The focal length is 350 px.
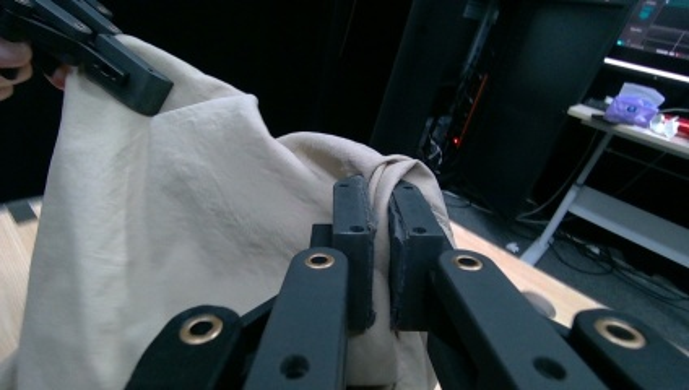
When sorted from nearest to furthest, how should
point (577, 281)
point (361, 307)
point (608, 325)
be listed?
point (608, 325) → point (361, 307) → point (577, 281)

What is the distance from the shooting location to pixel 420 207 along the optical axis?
9.0cm

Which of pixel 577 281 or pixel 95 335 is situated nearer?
pixel 95 335

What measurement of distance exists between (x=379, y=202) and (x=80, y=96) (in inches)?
7.24

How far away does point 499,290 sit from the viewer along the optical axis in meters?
0.06

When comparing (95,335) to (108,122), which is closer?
(95,335)

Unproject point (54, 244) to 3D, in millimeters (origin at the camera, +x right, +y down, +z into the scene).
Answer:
(-135, 23, 163)

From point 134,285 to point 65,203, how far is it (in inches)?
2.15

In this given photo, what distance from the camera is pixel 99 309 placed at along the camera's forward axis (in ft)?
0.48

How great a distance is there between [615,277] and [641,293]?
12.2cm

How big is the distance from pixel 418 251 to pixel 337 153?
0.06m

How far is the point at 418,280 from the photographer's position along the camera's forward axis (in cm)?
8.0

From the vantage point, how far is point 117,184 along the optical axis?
174 mm

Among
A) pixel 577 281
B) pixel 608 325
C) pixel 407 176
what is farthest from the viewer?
pixel 577 281

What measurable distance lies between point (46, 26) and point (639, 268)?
8.363ft

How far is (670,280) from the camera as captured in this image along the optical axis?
186.5 cm

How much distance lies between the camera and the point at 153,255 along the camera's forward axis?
6.12 inches

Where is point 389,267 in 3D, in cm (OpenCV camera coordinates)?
(1.2, 1.9, 9.1)

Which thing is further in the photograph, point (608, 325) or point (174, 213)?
point (174, 213)

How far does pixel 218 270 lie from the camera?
0.13 metres

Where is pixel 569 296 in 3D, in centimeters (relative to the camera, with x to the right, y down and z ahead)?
(32.5, 14.7, 50.5)

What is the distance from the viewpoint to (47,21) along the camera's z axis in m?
0.17

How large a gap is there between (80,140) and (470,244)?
0.53 metres
